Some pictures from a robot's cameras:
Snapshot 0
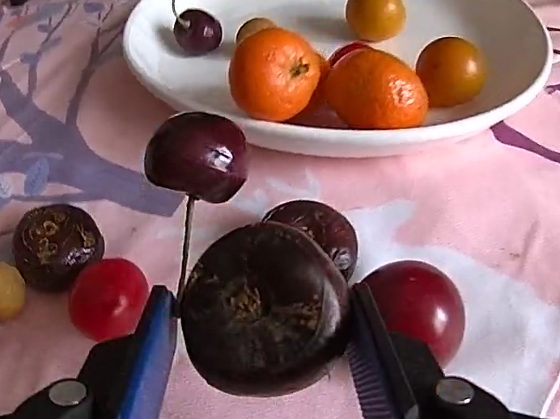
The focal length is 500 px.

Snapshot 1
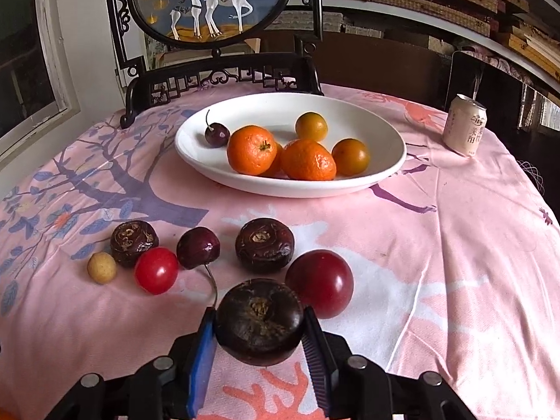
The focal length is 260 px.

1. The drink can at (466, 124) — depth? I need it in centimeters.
25.4 centimetres
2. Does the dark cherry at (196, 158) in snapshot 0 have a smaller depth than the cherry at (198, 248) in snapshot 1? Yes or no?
yes
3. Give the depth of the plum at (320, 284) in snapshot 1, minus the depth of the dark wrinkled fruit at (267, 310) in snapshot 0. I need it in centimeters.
2.3 centimetres
